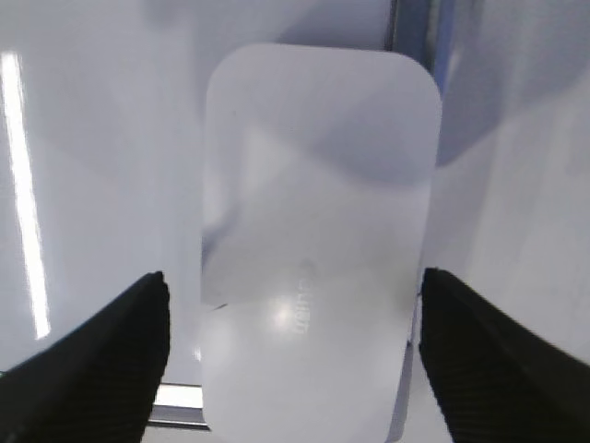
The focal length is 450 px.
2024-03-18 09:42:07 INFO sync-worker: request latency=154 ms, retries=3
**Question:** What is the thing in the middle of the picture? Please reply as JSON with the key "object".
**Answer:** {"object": "smooth white rectangular item with rounded corners"}

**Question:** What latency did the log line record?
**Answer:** 154 ms

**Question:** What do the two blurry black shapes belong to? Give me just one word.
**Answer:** Gripper

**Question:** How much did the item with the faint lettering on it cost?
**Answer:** Can't tell from the photo

**Question:** Determine the displacement, expressed in the gripper frame, that brings the fingertips to the spot at column 319, row 185.
**Answer:** right 8 millimeters; up 28 millimeters; forward 14 millimeters

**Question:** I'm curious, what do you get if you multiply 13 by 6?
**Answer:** 78

